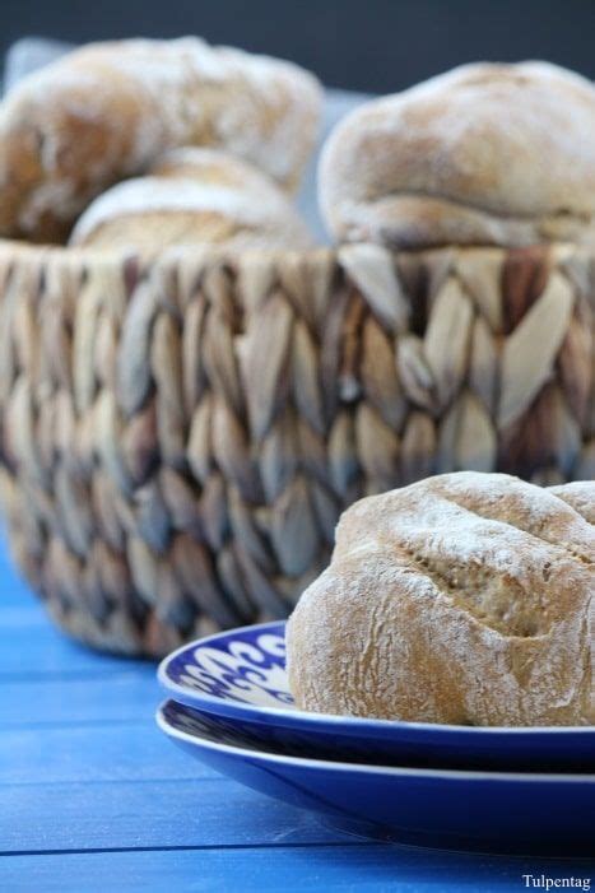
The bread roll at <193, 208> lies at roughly 890 mm from the camera.
